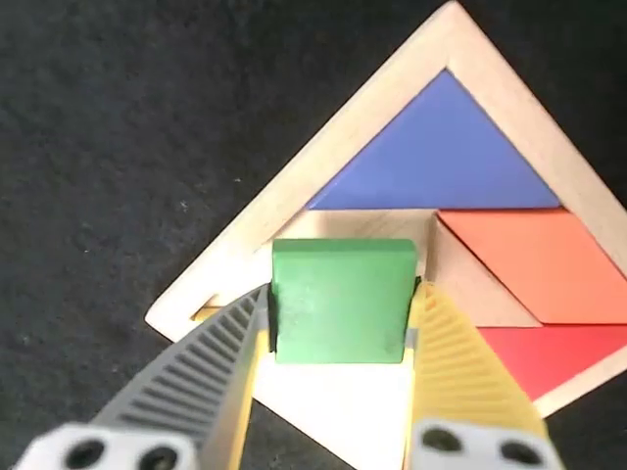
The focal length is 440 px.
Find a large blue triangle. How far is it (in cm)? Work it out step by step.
Pixel: (441, 147)
Opposite edges: (433, 79), (433, 208)
Size in the image = 208 − 79 = 129 px
True size ≈ 3.3 cm
Depth = focal length × true size / size in the image = 440 × 3.3 / 129 = 11.3 cm
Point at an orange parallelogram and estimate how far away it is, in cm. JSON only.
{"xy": [534, 264], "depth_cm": 12.7}
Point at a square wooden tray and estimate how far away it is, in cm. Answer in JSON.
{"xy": [371, 114], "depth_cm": 10.9}
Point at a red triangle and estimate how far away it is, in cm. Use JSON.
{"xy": [558, 352], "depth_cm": 14.2}
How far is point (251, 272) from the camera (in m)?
0.13
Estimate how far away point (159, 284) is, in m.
0.14
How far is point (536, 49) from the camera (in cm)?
10.5
